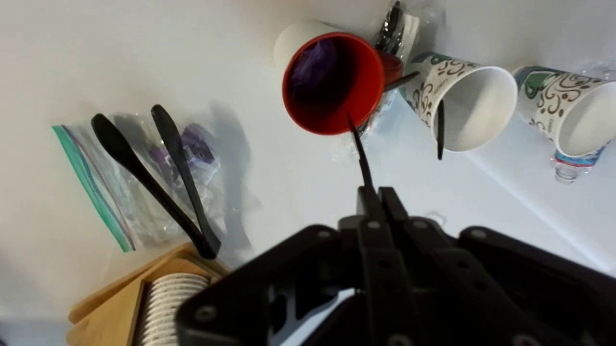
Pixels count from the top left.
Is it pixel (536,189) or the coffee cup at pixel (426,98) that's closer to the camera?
The coffee cup at pixel (426,98)
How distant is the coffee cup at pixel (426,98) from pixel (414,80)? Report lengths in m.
0.039 metres
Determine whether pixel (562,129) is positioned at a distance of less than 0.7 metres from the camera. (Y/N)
Y
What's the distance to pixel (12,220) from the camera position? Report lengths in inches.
16.0 inches
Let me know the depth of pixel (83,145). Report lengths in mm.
374 millimetres
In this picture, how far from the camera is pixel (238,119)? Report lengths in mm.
402 millimetres
